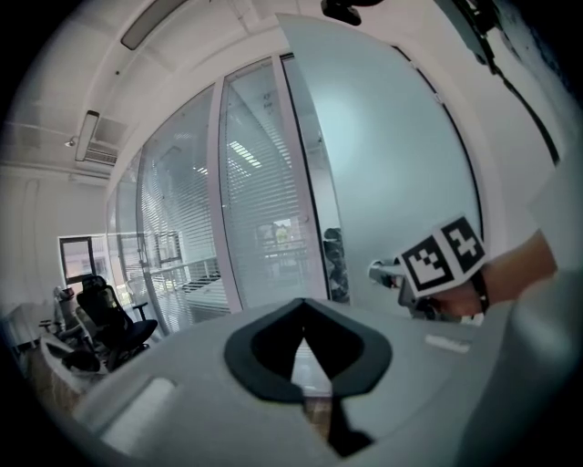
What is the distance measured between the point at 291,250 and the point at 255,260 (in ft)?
0.55

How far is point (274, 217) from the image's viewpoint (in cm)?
55.0

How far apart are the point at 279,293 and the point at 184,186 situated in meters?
0.79

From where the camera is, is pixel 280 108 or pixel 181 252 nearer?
pixel 280 108

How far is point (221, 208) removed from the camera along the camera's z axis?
58.8 cm

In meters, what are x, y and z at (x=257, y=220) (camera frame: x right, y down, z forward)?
(-0.162, -0.044, 0.566)

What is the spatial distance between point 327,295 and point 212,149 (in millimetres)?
893

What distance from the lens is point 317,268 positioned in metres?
0.52

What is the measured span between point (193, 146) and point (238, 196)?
502 mm

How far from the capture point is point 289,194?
0.53 m

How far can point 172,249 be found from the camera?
0.70m

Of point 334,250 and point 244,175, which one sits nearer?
point 244,175

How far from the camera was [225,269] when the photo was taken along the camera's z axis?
0.59 m

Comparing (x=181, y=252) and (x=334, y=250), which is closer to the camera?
(x=181, y=252)

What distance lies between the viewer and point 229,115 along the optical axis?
0.58 m

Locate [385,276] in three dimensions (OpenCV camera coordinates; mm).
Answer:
(148, 76, 196)

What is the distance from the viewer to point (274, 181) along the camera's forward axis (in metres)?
0.54

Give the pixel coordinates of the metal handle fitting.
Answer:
(383, 271)
